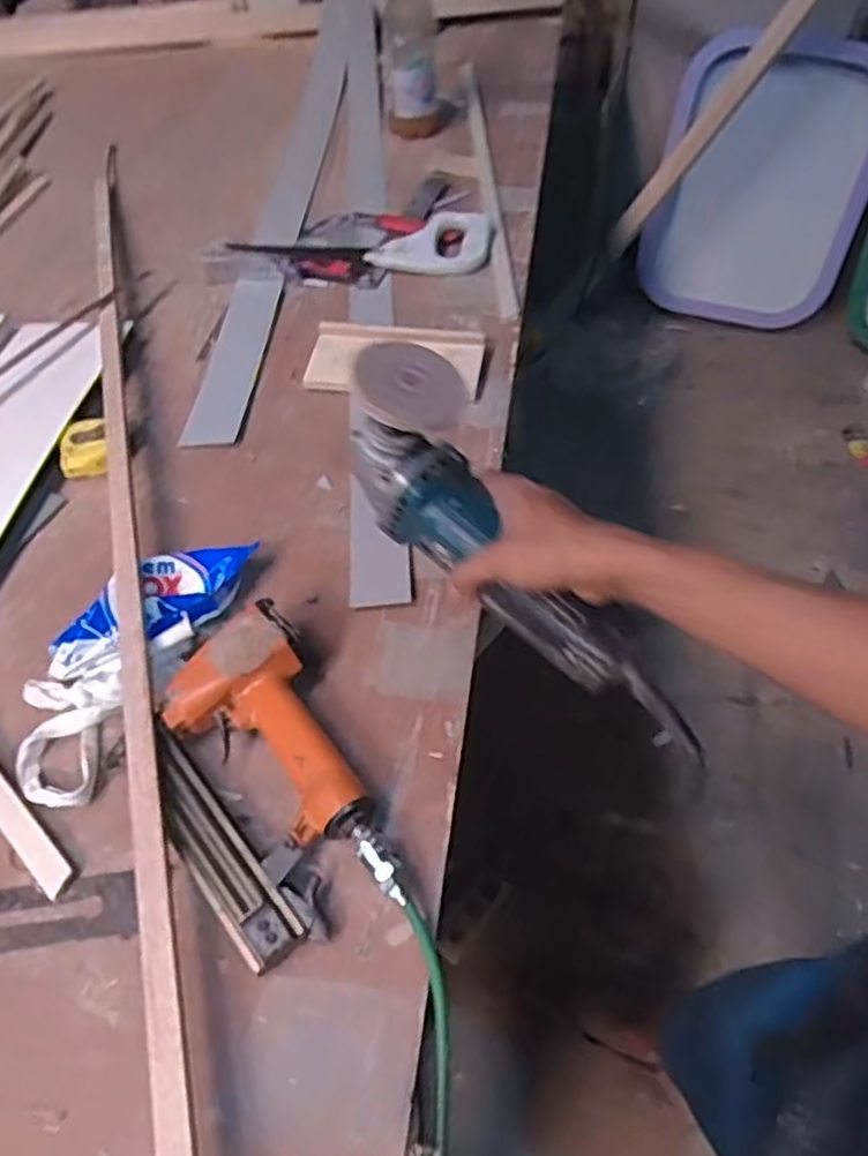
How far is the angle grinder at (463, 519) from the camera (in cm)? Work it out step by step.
Edge pixels: (414, 345), (701, 763)
Physical size ~ 34.1 cm
Size in the image = sqrt((701 - 414)**2 + (763 - 345)**2) = 507 px
Focal length ~ 780 px
Distance = focal length * physical size / size in the image = 780 * 34.1 / 507 = 52.5 cm
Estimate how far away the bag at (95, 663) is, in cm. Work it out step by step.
Edge pixels: (213, 547), (30, 802)
Physical size ~ 26.8 cm
Size in the image = sqrt((213 - 30)**2 + (802 - 547)**2) = 314 px
Distance = focal length * physical size / size in the image = 780 * 26.8 / 314 = 66.6 cm
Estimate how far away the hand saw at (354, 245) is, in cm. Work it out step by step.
Edge pixels: (224, 249), (493, 237)
Physical size ~ 36.9 cm
Size in the image = sqrt((493 - 224)**2 + (249 - 237)**2) = 269 px
Distance = focal length * physical size / size in the image = 780 * 36.9 / 269 = 107.0 cm
